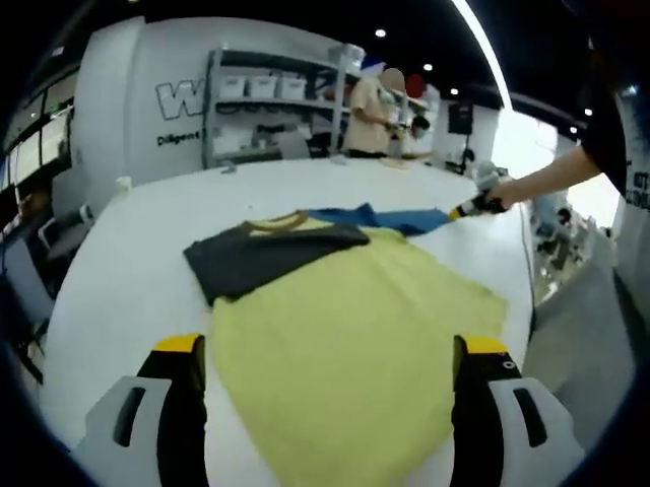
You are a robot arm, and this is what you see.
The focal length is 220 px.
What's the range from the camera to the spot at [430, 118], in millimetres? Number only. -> 4018
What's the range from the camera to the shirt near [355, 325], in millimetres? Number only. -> 222
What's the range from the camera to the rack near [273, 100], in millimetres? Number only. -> 1858
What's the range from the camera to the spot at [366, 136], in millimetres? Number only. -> 1637
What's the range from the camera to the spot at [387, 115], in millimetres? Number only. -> 1626
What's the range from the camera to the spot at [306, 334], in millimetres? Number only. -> 206
